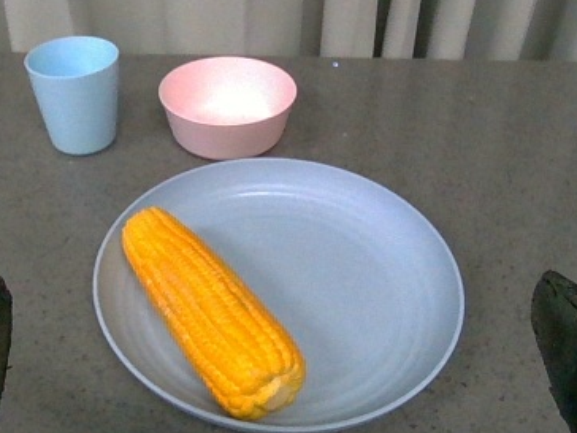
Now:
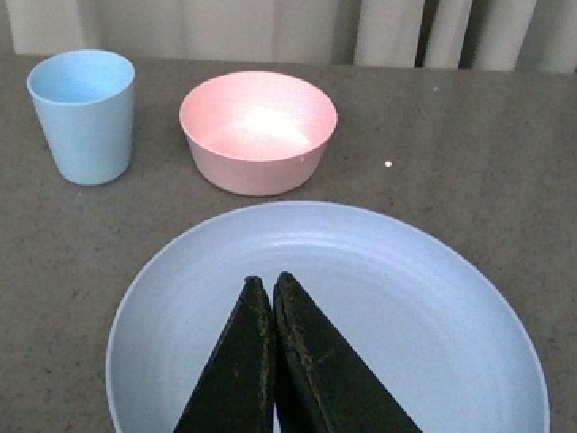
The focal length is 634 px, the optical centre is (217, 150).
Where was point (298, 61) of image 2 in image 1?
[269, 53]
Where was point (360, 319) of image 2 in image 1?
[313, 252]
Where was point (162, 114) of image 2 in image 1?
[145, 98]
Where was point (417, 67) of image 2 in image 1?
[375, 57]
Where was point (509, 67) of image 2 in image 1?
[458, 56]
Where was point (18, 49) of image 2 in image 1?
[14, 47]
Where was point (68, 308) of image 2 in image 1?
[61, 249]
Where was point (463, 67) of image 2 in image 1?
[417, 56]
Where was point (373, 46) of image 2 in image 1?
[335, 39]
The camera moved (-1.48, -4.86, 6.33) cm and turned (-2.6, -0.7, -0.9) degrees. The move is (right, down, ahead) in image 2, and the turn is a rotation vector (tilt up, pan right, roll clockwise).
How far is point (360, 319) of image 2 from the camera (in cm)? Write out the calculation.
In image 1: (313, 252)
Lens distortion: small
Corrected for the turn = (313, 252) rotated by (2.6, 0.7, 0.9) degrees = (319, 224)
Parallax in y = 224 - 319 = -95 px
Pixels from centre = 224 - 150 = 74 px
Depth = (focal length · move down - pixels from centre · move ahead) / parallax = (634 · (-4.86) - 74 · 6.33) / (-95) = (-3081.24 - 468.42) / (-95) = -3549.66 / (-95) = 37.4 cm
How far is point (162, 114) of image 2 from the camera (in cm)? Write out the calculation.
In image 1: (145, 98)
Lens distortion: small
Corrected for the turn = (145, 98) rotated by (2.6, 0.7, 0.9) degrees = (154, 68)
Parallax in y = 68 - 114 = -46 px
Pixels from centre = 68 - 150 = -82 px
Depth = (focal length · move down - pixels from centre · move ahead) / parallax = (634 · (-4.86) - (-82) · 6.33) / (-46) = (-3081.24 - (-519.06)) / (-46) = -2562.18 / (-46) = 55.7 cm
